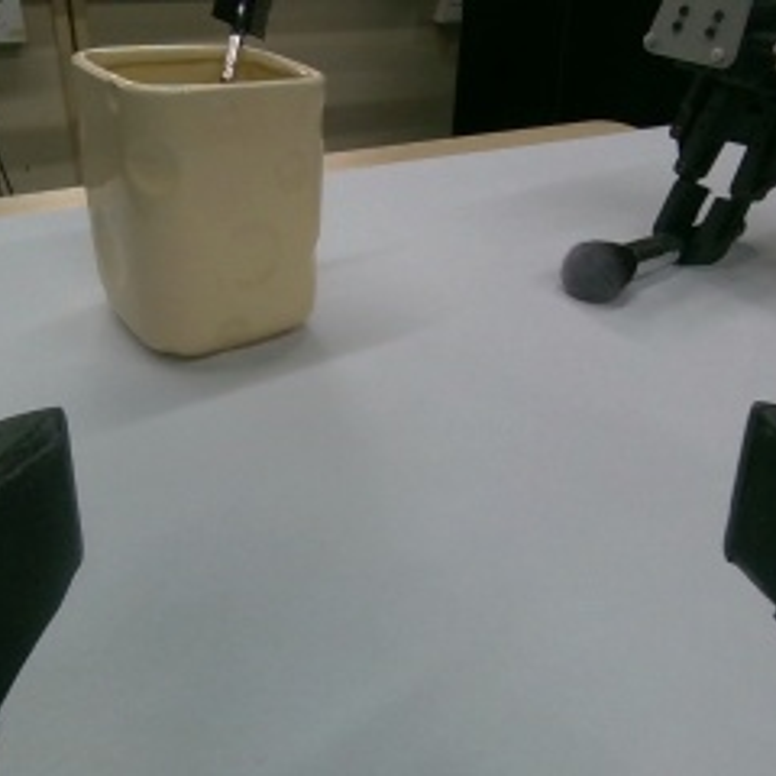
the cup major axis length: 13.5 centimeters.
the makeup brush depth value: 34.9 centimeters.
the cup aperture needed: 9.3 centimeters.
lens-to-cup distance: 25.3 centimeters.
